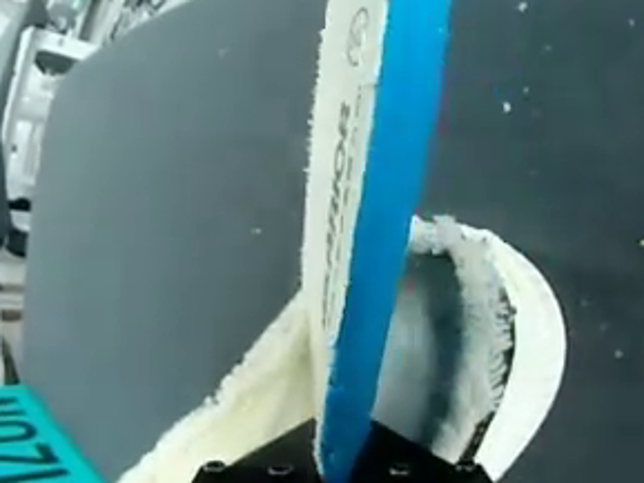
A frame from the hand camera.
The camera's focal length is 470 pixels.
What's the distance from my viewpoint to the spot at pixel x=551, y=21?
5.7 in
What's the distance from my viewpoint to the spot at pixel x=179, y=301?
10.7 in
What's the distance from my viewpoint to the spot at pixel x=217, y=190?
10.1 in
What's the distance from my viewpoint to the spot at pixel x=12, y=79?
35.4 in
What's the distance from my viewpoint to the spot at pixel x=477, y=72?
6.4 in
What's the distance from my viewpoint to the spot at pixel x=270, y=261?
8.8 in
